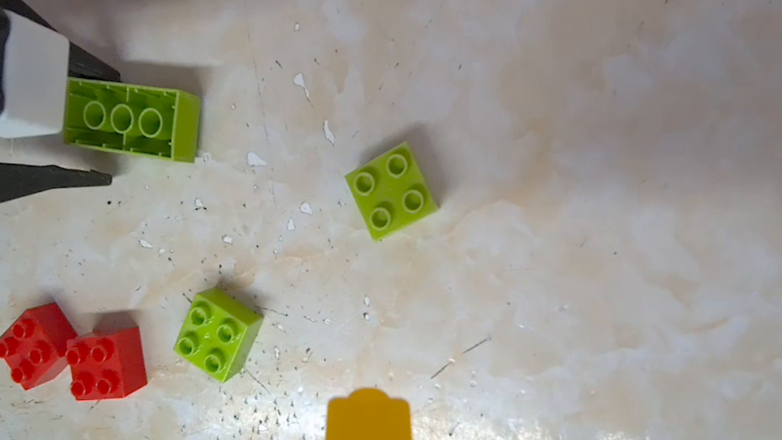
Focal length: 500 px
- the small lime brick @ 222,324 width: 34 mm
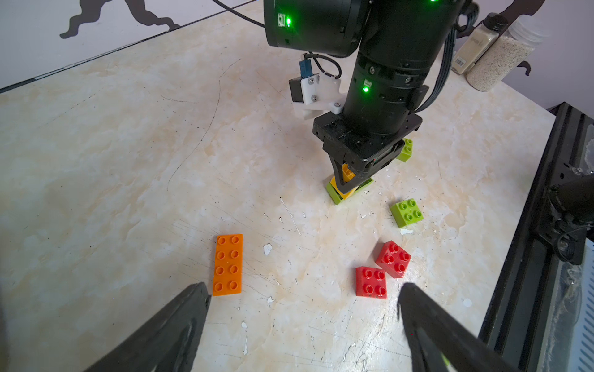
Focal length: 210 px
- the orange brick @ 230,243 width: 32 mm
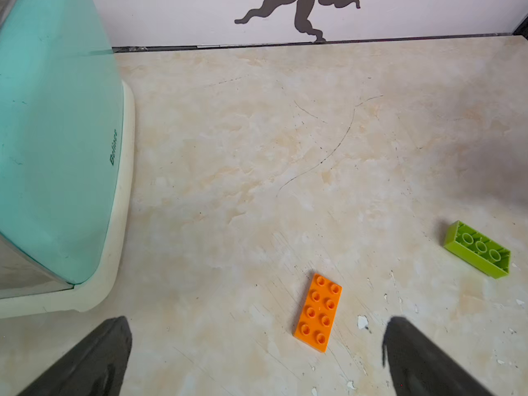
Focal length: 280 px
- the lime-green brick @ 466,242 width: 38 mm
